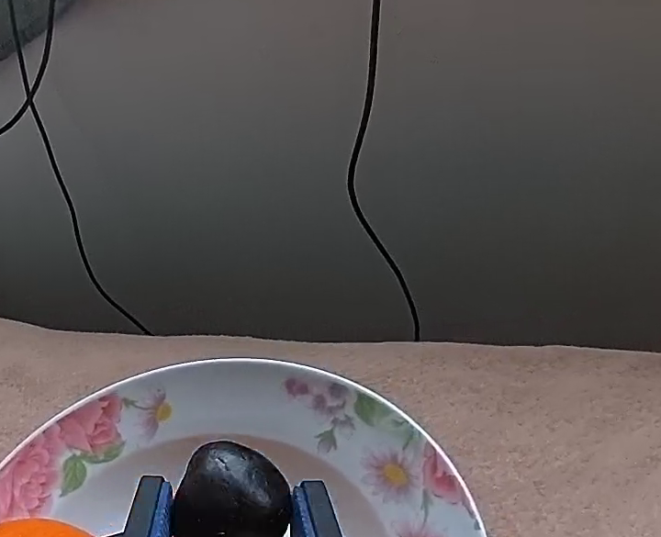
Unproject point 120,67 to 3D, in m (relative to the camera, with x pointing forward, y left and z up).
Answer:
(0.333, 0.129, 0.134)

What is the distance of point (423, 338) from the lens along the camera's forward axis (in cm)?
41.5

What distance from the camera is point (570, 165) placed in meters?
0.316

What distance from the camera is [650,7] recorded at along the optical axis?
0.826ft

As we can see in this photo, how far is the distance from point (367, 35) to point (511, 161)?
110mm

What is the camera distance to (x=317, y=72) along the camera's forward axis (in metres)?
0.316

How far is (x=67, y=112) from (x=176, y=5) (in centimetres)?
11.8

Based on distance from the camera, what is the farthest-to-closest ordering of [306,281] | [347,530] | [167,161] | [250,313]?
[250,313]
[306,281]
[167,161]
[347,530]

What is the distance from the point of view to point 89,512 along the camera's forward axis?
0.177m

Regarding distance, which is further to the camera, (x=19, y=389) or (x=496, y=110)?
(x=496, y=110)

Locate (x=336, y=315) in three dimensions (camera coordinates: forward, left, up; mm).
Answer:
(420, -5, -34)

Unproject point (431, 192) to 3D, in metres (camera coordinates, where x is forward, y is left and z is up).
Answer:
(0.346, -0.063, 0.048)

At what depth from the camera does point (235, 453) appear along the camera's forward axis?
11.7cm

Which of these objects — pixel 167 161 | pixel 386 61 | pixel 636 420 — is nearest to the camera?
pixel 636 420

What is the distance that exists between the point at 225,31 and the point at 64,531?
0.917ft

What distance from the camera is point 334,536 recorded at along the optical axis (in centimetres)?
9.6

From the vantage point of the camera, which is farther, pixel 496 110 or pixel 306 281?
pixel 306 281

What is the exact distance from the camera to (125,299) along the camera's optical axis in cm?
45.8

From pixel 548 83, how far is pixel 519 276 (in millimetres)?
132

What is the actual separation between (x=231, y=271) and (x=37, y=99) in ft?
0.633

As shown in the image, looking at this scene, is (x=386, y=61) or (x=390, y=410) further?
(x=386, y=61)

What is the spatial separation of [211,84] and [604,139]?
9.33 inches

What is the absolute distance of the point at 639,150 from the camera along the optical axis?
30.0cm
